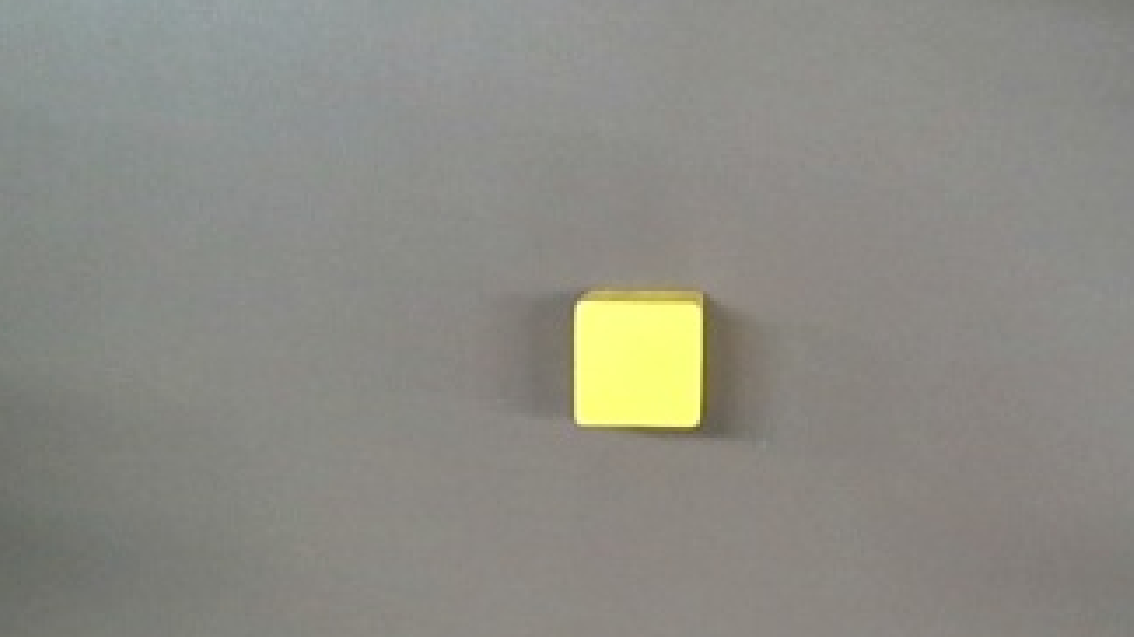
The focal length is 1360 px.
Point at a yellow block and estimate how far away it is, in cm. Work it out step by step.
Position in the image: (638, 341)
Edge pixels: (638, 292), (638, 425)
Apparent size = 425 − 292 = 133 px
Actual size ≈ 5.2 cm
Depth = focal length × actual size / apparent size = 1360 × 5.2 / 133 = 53.2 cm
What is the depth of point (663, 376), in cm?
53.1
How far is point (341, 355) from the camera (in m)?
0.58
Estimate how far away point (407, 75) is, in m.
0.56
